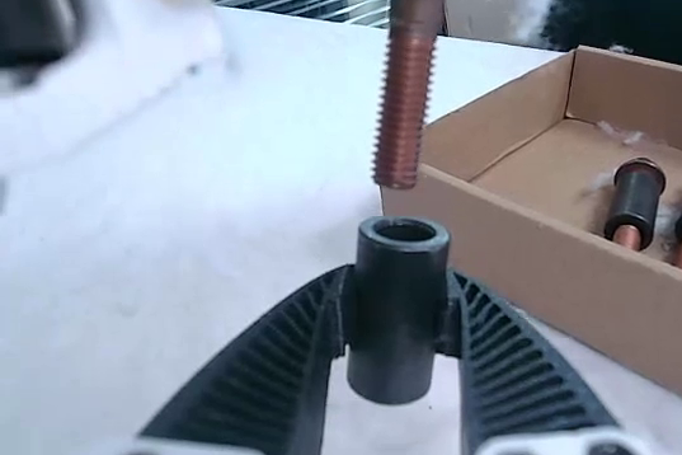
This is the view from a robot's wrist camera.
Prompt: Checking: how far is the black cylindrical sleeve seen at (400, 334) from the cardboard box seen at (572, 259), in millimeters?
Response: 74 millimeters

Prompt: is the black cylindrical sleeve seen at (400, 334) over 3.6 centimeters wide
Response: no

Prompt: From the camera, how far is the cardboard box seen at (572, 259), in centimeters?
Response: 18 centimeters

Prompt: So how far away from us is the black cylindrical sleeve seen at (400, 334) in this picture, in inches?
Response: 5 inches

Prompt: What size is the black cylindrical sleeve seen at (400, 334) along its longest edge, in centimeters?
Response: 4 centimeters

